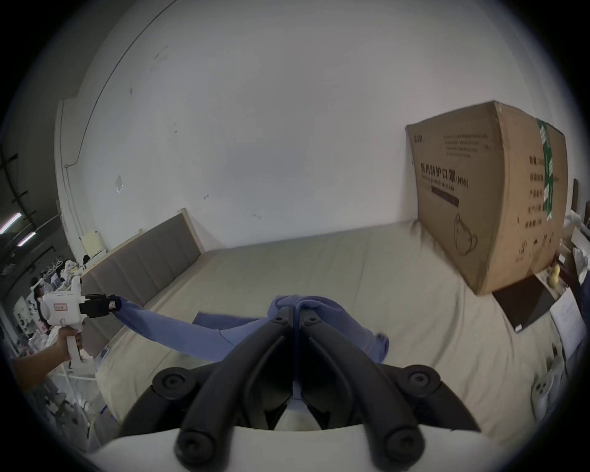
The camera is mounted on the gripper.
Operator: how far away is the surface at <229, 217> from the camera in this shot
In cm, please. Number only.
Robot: 110.3
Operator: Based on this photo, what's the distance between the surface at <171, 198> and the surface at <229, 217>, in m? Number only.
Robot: 0.581
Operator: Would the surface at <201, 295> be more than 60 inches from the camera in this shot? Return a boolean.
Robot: false
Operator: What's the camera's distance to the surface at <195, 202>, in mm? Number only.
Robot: 1116
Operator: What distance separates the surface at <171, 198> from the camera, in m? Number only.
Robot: 1.159
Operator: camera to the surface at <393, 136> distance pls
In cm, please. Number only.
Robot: 67.4
